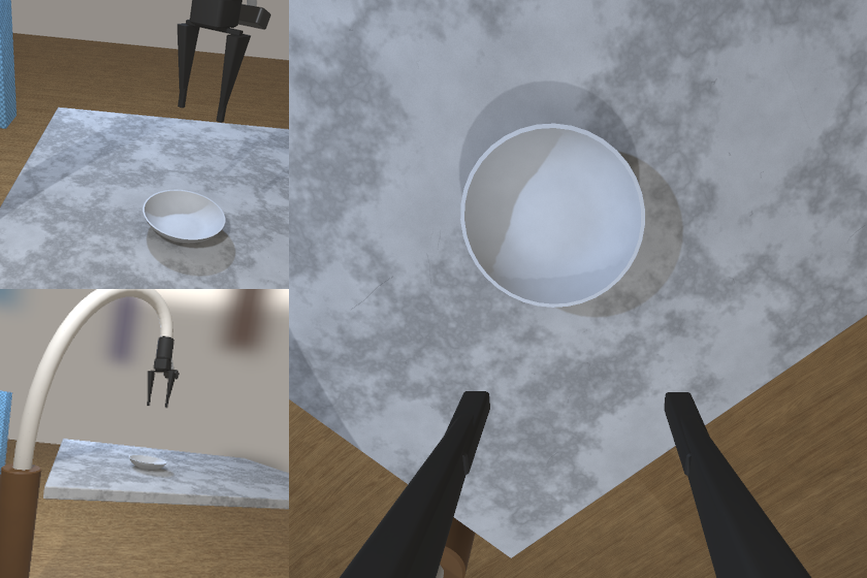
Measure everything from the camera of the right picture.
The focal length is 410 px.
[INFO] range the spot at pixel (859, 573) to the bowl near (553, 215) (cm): 203.8
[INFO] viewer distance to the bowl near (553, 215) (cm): 33.8
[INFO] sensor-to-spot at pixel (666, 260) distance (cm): 35.8
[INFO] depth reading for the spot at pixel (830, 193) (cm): 34.0
